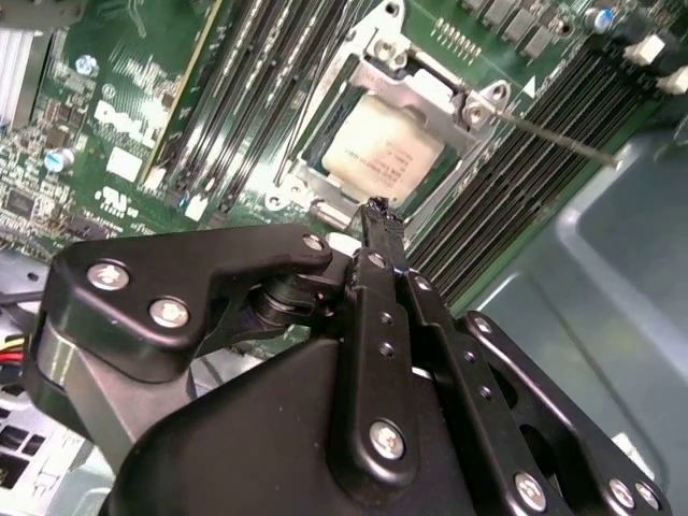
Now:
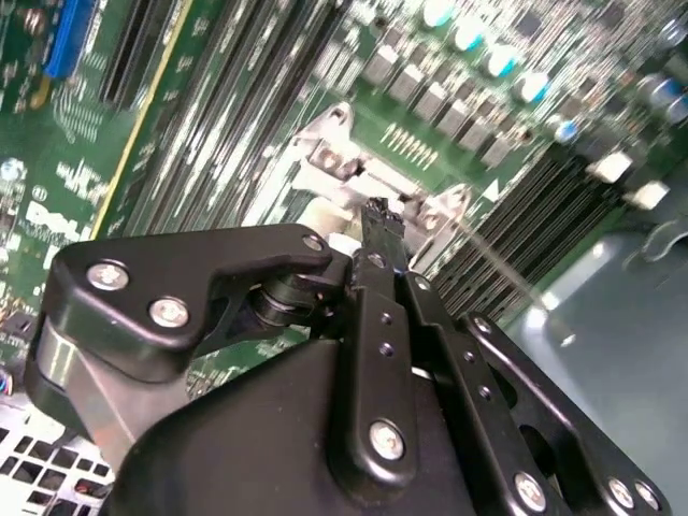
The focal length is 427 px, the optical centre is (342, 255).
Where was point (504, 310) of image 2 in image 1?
[539, 210]
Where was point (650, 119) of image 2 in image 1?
[682, 11]
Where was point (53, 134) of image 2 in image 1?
[125, 29]
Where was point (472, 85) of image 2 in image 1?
out of view
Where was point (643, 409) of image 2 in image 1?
[678, 267]
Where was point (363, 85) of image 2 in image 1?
out of view
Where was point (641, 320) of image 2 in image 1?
[672, 198]
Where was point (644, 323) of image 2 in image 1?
[676, 199]
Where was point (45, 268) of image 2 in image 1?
[108, 170]
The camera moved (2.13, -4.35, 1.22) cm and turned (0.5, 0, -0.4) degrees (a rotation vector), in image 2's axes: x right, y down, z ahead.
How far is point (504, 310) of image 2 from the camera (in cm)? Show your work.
Match in image 1: (539, 210)
Lens distortion: small
Corrected for the turn = (539, 210) rotated by (-0.5, 0, 0.4) degrees = (539, 215)
Parallax in y = 215 - 310 = -95 px
Pixels from centre = 215 - 255 = -40 px
Depth = (focal length * move down - pixels from centre * move ahead) / parallax = (427 * (-4.35) - (-40) * 1.22) / (-95) = (-1857.45 - (-48.8)) / (-95) = -1808.65 / (-95) = 19.0 cm
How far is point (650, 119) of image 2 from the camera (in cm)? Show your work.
Match in image 1: (682, 11)
Lens distortion: small
Corrected for the turn = (682, 11) rotated by (-0.5, 0, 0.4) degrees = (682, 18)
Parallax in y = 18 - 119 = -101 px
Pixels from centre = 18 - 255 = -237 px
Depth = (focal length * move down - pixels from centre * move ahead) / parallax = (427 * (-4.35) - (-237) * 1.22) / (-101) = (-1857.45 - (-289.14)) / (-101) = -1568.31 / (-101) = 15.5 cm
